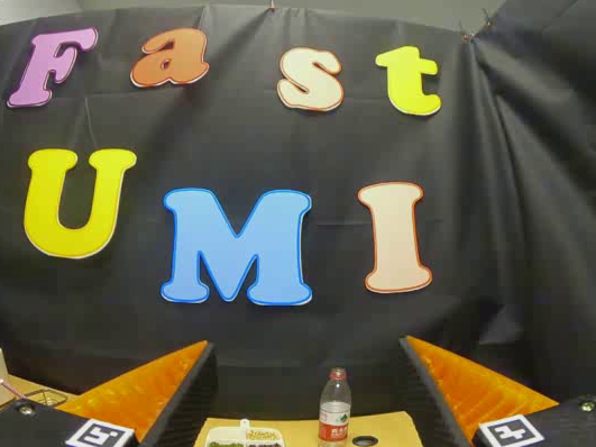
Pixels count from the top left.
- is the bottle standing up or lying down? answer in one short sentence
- the bottle is standing upright.
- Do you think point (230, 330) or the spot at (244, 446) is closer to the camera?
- The spot at (244, 446).
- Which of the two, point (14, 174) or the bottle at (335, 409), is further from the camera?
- Point (14, 174).
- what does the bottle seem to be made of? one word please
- plastic
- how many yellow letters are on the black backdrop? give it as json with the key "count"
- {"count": 2}
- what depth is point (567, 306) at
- About 0.599 m.
